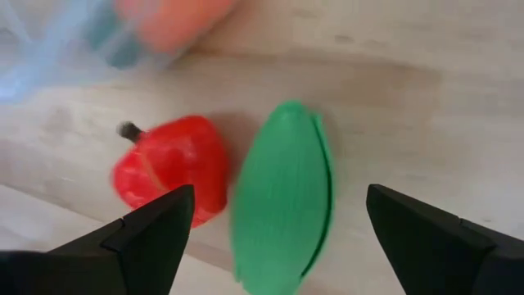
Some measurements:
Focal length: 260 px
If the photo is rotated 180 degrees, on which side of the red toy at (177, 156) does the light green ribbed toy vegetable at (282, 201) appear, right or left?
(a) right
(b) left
(b) left

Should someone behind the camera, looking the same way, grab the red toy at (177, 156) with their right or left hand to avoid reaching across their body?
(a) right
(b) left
(b) left

